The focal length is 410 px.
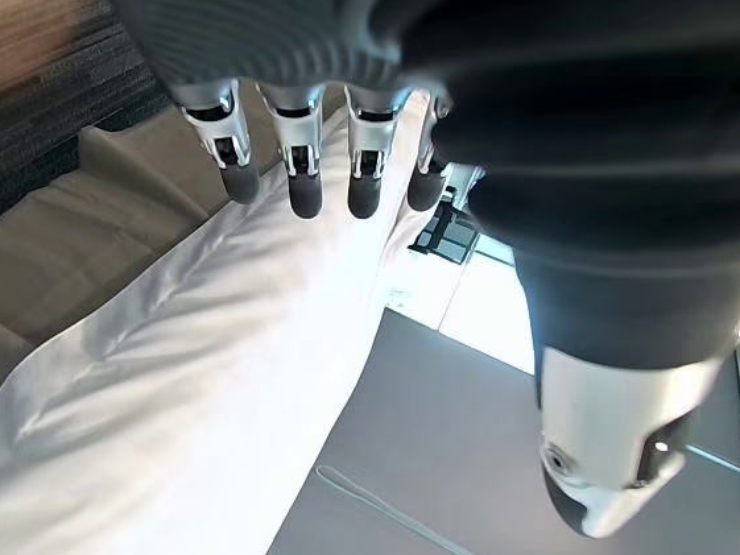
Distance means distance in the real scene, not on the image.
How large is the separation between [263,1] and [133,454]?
349mm

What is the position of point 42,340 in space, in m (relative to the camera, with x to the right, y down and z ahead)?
(-0.275, 0.053, 0.338)

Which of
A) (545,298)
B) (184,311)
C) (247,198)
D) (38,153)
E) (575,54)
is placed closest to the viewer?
(575,54)

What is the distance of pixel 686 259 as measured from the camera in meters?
0.061

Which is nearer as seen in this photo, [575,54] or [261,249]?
[575,54]

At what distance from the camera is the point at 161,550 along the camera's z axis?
15.01 inches

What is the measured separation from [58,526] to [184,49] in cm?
34.1

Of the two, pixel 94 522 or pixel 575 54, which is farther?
pixel 94 522

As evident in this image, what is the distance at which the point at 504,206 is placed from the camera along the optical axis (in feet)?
0.240

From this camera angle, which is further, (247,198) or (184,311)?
(184,311)

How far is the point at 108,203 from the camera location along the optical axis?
450mm

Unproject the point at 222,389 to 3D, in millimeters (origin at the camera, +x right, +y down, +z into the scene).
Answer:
(-139, 106, 379)

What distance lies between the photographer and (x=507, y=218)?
0.074 metres

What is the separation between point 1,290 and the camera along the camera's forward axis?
1.186 feet

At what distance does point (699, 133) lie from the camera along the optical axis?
0.172 feet

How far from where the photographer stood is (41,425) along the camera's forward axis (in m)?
0.277

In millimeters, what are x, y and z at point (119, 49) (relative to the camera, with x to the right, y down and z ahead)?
(-465, -422, 778)

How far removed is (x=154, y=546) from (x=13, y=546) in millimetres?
142

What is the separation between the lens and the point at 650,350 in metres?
0.071

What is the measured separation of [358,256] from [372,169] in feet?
1.566

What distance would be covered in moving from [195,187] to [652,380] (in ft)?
1.634

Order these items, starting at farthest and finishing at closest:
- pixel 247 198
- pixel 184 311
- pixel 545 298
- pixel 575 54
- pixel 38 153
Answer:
pixel 38 153
pixel 184 311
pixel 247 198
pixel 545 298
pixel 575 54
